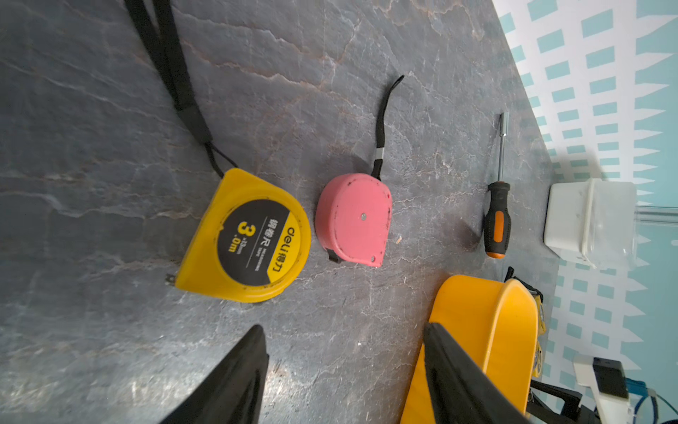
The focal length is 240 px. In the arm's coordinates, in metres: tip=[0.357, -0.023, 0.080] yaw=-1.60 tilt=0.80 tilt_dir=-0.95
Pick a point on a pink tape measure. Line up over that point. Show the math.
Pink tape measure: at (352, 218)
Where the gripper would land: (273, 289)
Gap right in the picture ≈ 0.045 m
Gap up in the picture ≈ 0.041 m
Picture right, in the arm's axes = (cos(yaw), sin(yaw)) = (cos(-1.60), sin(-1.60)) = (-0.029, -1.000)
Picture up, in the arm's axes = (-sin(yaw), cos(yaw)) = (1.000, -0.029)
Move = gap right × picture right + gap up × picture up = 0.045 × (-0.029, -1.000) + 0.041 × (1.000, -0.029) = (0.040, -0.046) m
New position = tip + move = (0.357, -0.023) + (0.040, -0.046) = (0.397, -0.069) m
Length of the move = √(0.040² + (-0.046)²) = 0.061 m
Lined up to begin with (within 0.02 m)? 0.061 ≥ 0.02, so no
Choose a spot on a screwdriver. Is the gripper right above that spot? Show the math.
Screwdriver: at (497, 220)
Where the gripper would land: (273, 289)
Gap right in the picture ≈ 0.297 m
Gap up in the picture ≈ 0.027 m
Picture right, in the arm's axes = (cos(yaw), sin(yaw)) = (cos(-1.60), sin(-1.60)) = (-0.029, -1.000)
Picture up, in the arm's axes = (-sin(yaw), cos(yaw)) = (1.000, -0.029)
Move = gap right × picture right + gap up × picture up = 0.297 × (-0.029, -1.000) + 0.027 × (1.000, -0.029) = (0.018, -0.298) m
New position = tip + move = (0.357, -0.023) + (0.018, -0.298) = (0.375, -0.321) m
Length of the move = √(0.018² + (-0.298)²) = 0.299 m
Lined up (within 0.02 m)? 0.299 ≥ 0.02, so no
